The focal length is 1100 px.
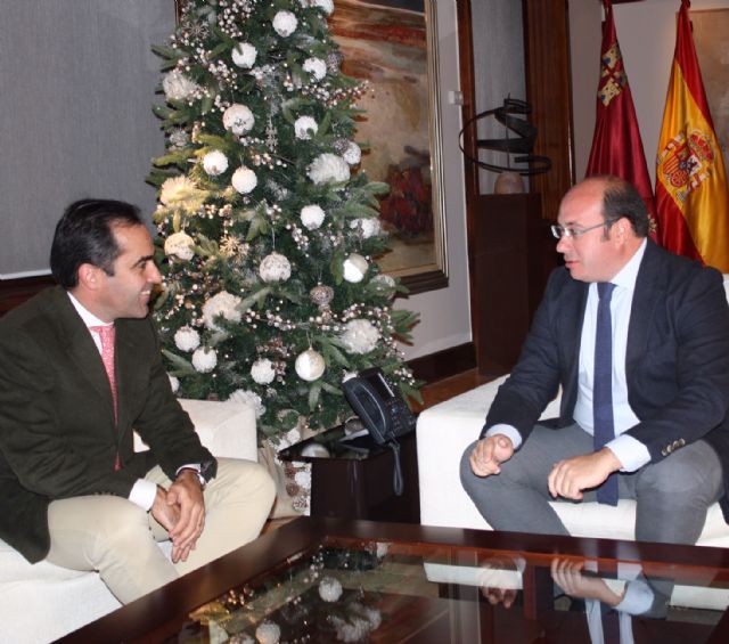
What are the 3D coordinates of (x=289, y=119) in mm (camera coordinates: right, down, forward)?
(-297, -807, 4387)

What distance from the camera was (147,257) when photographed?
284 cm

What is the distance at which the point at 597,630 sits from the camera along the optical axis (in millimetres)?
1983

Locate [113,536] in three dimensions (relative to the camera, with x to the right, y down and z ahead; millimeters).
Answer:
(-586, 499, 2570)

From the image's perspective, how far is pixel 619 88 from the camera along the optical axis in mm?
7887

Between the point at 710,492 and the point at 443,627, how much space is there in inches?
39.1

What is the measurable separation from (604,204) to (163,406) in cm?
132

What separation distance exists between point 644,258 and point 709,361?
1.20 feet

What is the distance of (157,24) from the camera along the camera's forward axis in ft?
16.4

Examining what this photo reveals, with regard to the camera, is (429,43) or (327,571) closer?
(327,571)

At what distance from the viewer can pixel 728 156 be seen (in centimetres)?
884

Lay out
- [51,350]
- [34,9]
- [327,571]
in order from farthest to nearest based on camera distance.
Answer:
[34,9], [51,350], [327,571]

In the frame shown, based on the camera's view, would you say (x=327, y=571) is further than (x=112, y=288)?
No

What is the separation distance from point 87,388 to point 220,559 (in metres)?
0.68

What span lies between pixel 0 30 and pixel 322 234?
1.47 meters

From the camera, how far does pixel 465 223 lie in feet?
25.3

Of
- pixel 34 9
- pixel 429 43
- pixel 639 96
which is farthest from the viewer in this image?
pixel 639 96

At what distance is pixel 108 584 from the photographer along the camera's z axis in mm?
2615

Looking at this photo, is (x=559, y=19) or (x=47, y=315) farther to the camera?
(x=559, y=19)

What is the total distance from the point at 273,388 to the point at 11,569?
1.90 m

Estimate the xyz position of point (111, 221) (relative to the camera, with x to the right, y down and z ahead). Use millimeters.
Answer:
(-644, -255, 2799)

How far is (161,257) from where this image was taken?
459 centimetres

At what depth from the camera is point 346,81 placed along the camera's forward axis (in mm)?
4605
